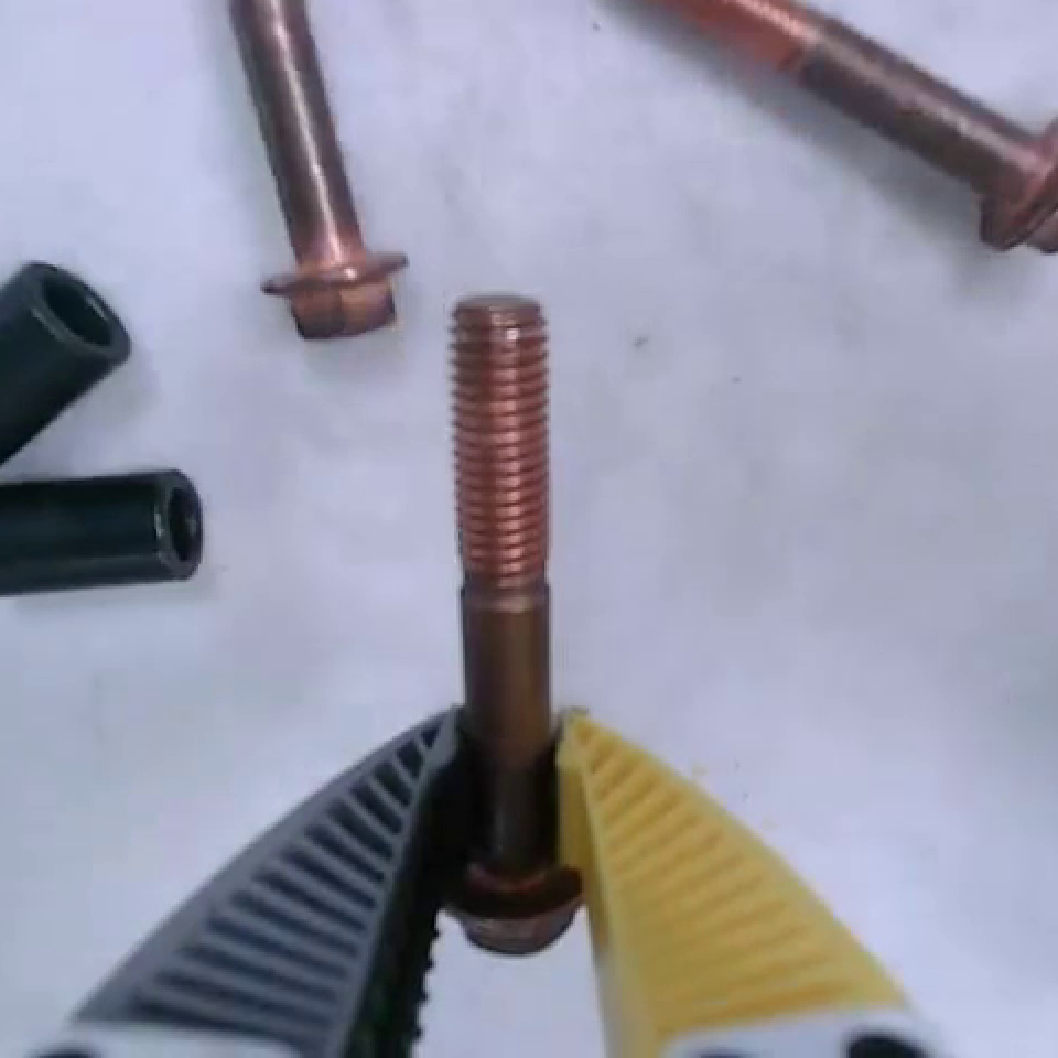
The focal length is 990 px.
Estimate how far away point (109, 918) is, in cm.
21.1
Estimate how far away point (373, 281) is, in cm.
13.8
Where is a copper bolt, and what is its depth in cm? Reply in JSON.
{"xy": [514, 902], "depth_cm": 11.3}
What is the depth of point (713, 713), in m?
0.191
